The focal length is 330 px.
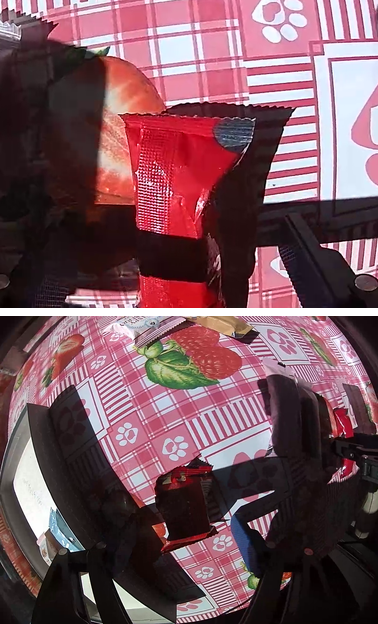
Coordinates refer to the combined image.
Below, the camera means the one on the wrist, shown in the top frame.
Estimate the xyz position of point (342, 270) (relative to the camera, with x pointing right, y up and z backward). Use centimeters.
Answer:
(4.4, -3.4, -8.2)

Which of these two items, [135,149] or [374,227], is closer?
[135,149]

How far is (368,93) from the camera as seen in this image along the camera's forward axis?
0.357ft

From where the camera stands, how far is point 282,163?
115 millimetres

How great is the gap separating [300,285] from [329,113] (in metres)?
0.061

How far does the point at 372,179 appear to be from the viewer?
0.383ft

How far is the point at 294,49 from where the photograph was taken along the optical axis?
0.345 ft

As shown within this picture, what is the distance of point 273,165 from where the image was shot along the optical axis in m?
0.115

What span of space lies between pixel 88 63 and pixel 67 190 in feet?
0.156

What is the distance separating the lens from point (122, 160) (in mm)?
113

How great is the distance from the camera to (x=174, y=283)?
0.106m

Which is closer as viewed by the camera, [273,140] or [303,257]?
[303,257]

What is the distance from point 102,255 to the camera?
0.404ft

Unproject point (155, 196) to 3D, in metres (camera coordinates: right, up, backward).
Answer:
(-0.010, -0.013, -0.099)

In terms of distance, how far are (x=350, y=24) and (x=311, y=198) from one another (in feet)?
0.220

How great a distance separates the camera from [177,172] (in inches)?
3.82

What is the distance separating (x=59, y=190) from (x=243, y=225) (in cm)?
7.1

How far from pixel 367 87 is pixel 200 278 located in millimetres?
92

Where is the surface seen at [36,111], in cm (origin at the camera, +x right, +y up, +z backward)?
(-5.6, 1.5, -11.0)

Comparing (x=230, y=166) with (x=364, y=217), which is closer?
(x=230, y=166)

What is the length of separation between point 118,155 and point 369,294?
0.299 feet
